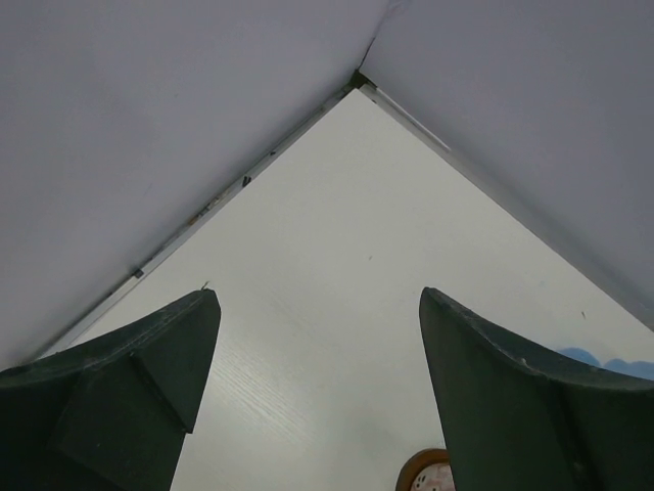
**Along the viewing direction, how far away is the surface at column 344, row 256?
a) 291 millimeters
b) 551 millimeters**
b

**Along the viewing direction, how far away is the surface at column 129, row 58?
a) 257 millimeters
b) 66 millimeters
c) 130 millimeters
d) 33 millimeters**
a

**Along the viewing direction, how far away is the surface at column 422, row 73?
a) 294 millimeters
b) 641 millimeters
c) 1395 millimeters**
b

**Along the viewing direction, how far away is the surface at column 529, row 38?
a) 515 millimeters
b) 778 millimeters
c) 1175 millimeters
d) 341 millimeters**
a

**Along the viewing direction, how far away is the surface at column 134, row 265?
a) 465 millimeters
b) 240 millimeters**
a

**Along the viewing direction, how far away is the surface at column 489, row 235?
a) 3296 millimeters
b) 1111 millimeters
c) 645 millimeters
d) 1914 millimeters**
c

**In this image, is the surface at column 446, row 414 over 70 millimeters away from the camera?
a) Yes
b) No**
a

**How far is the surface at column 344, row 256 to the surface at column 129, row 58?
a) 356 millimeters
b) 169 millimeters**
a

